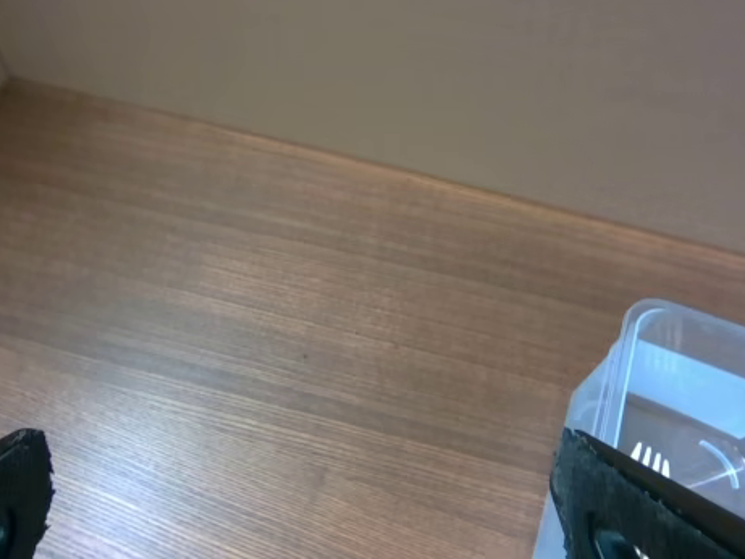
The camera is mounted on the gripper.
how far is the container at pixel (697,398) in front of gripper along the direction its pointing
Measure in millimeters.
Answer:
Roughly 191 mm ahead of the tips.
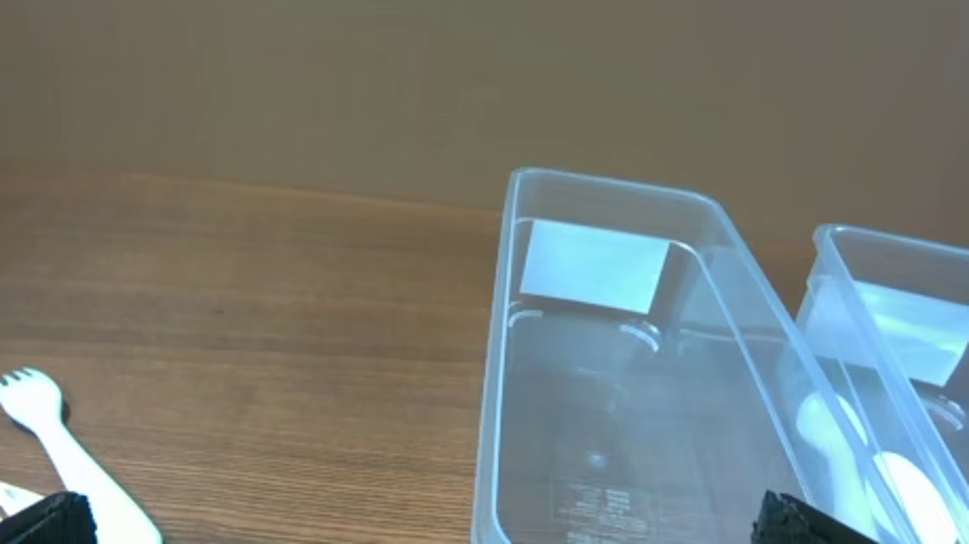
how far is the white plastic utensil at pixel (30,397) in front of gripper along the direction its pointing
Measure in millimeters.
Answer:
Roughly 214 mm ahead of the tips.
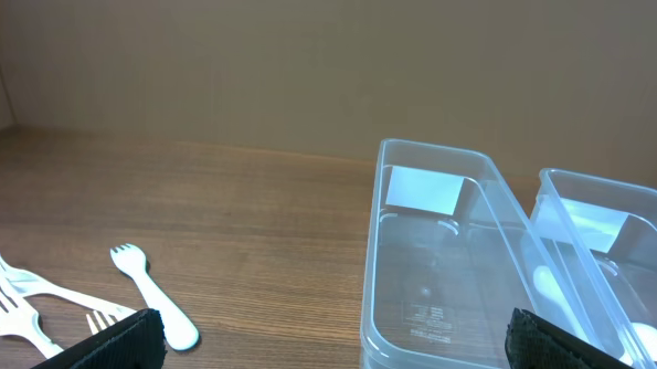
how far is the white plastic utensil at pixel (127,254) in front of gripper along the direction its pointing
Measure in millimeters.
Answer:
Roughly 220 mm ahead of the tips.
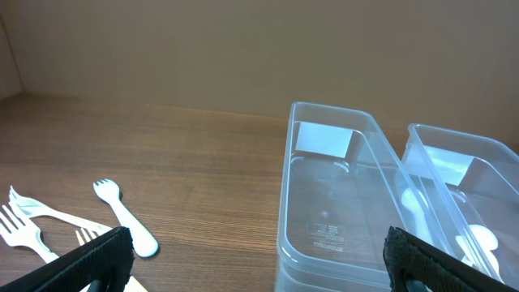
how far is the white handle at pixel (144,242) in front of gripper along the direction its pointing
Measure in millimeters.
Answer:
Roughly 136 mm ahead of the tips.
